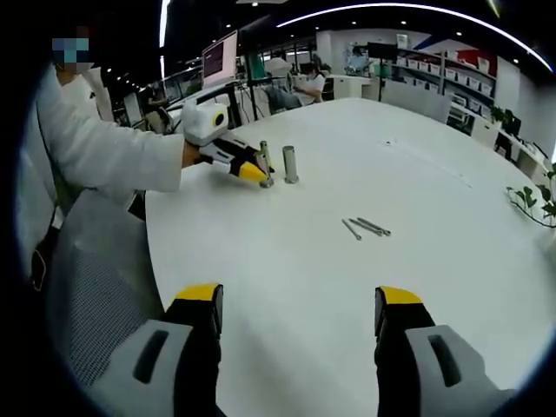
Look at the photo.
The spot at pixel (252,103) appears at a camera distance of 1.758 meters.
From where the picture was taken, the spot at pixel (307,194) is about 0.300 meters away.
The spot at pixel (260,162) has a depth from the camera of 0.300 meters.
Measured point to point, the spot at pixel (260,162) and the spot at pixel (270,87) are 2.107 meters apart.
The spot at pixel (254,192) and the spot at pixel (270,87) differ in depth, and the closer of them is the spot at pixel (254,192).
